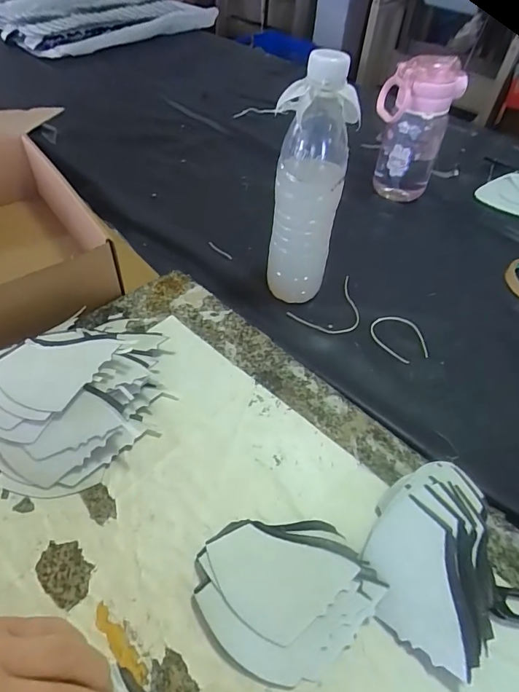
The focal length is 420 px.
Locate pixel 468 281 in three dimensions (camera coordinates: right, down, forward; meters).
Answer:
(0.270, -0.084, 0.545)

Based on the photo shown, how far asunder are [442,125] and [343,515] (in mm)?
556

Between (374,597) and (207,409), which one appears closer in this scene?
(374,597)

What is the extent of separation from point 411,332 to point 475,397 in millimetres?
94

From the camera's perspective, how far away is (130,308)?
424 mm

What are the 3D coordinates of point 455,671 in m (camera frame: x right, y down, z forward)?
(0.111, 0.185, 0.239)

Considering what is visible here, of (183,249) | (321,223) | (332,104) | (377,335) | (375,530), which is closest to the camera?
(375,530)

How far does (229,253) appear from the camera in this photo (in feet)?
1.774

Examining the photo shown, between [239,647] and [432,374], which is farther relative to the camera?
[432,374]

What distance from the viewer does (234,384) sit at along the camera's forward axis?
373 millimetres

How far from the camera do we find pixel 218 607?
9.88 inches

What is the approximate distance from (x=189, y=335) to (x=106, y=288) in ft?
0.315

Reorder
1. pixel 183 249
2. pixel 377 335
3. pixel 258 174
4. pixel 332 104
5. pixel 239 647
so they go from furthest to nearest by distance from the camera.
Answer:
pixel 258 174 > pixel 183 249 > pixel 377 335 > pixel 332 104 > pixel 239 647

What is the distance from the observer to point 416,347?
17.60 inches

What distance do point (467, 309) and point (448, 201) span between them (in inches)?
9.55

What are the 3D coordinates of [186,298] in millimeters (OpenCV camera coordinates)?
(-76, -50, 438)

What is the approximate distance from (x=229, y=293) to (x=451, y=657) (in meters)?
0.377

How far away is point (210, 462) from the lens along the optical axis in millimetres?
326

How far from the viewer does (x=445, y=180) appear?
27.44 inches

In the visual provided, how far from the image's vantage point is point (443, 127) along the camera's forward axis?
595mm

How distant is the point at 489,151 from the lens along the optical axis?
77.2 centimetres

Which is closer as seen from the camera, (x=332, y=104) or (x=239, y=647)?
(x=239, y=647)

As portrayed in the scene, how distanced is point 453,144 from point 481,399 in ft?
1.943
